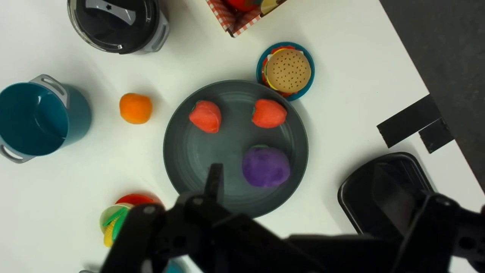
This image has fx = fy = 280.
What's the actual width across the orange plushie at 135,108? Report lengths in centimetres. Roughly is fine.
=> 5
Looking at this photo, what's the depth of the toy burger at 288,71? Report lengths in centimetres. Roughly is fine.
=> 43
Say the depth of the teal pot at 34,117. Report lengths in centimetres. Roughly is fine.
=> 48
